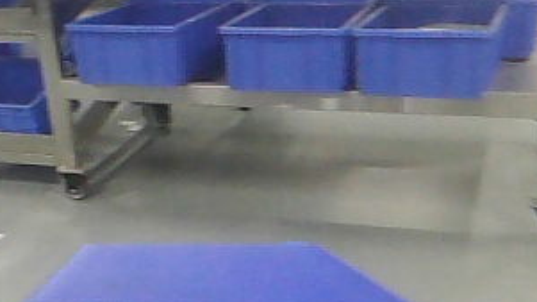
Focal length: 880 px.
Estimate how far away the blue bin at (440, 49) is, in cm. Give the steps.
True size ≈ 34.4 cm
Endpoints: (357, 49), (500, 49)
Apparent size = 500 - 357 = 143 px
Depth = focal length · true size / apparent size = 880 · 34.4 / 143 = 211.7 cm
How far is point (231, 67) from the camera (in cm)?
239.8
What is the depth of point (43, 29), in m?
2.607
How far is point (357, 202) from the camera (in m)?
2.624
